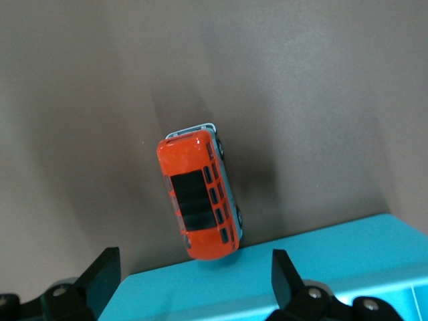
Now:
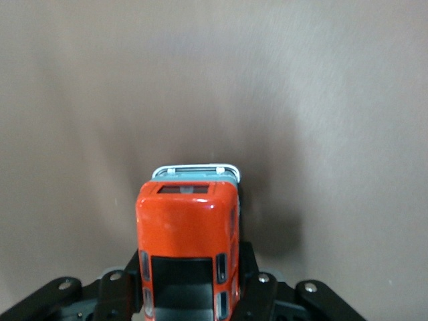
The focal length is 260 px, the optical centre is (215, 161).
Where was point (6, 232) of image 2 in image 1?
[69, 167]
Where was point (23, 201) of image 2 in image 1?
[80, 145]
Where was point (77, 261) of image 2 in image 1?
[117, 184]
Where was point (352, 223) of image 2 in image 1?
[292, 148]
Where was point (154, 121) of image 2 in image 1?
[167, 87]
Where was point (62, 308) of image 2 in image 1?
on the gripper
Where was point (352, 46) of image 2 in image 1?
[287, 36]
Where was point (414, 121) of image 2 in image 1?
[326, 82]
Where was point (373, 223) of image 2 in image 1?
[305, 148]
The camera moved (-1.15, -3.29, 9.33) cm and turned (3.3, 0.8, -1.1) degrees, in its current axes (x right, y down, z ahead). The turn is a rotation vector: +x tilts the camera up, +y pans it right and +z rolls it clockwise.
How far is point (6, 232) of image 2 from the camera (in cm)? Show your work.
Match in image 1: (69, 167)
Lens distortion: small
With the camera's turn undone = (69, 167) rotated by (-3.3, -0.8, 1.1) degrees = (64, 179)
Parallax in x = 64 - 6 = 58 px
Pixels from centre = 64 - 215 = -151 px
Depth = (focal length * move right - pixels from centre * move ahead) / parallax = (260 * (-1.15) - (-151) * 9.33) / 58 = (-299 - (-1408.83)) / 58 = 1109.83 / 58 = 19.1 cm
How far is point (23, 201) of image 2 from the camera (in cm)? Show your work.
Match in image 1: (80, 145)
Lens distortion: small
With the camera's turn undone = (80, 145) rotated by (-3.3, -0.8, 1.1) degrees = (76, 157)
Parallax in x = 76 - 23 = 53 px
Pixels from centre = 76 - 215 = -139 px
Depth = (focal length * move right - pixels from centre * move ahead) / parallax = (260 * (-1.15) - (-139) * 9.33) / 53 = (-299 - (-1296.87)) / 53 = 997.87 / 53 = 18.8 cm
